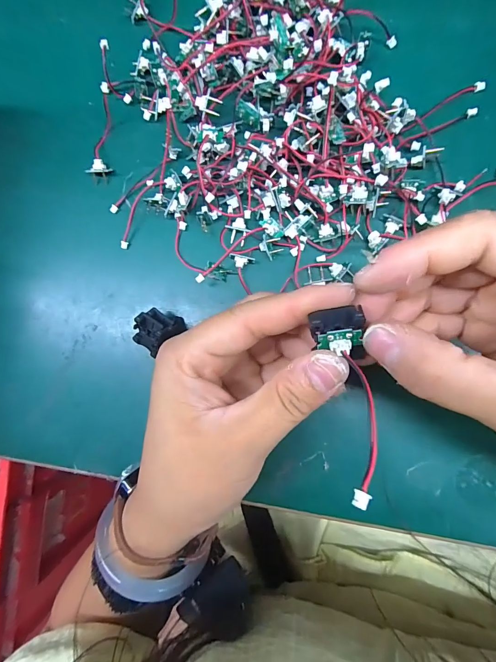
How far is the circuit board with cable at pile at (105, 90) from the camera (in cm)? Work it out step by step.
Edges: (100, 39), (99, 177)
Real size ~ 9.2 cm
Size in the image = sqrt((100 - 99)**2 + (177 - 39)**2) = 138 px
Focal length ~ 330 px
Distance from the camera = focal length * real size / size in the image = 330 * 9.2 / 138 = 22.0 cm
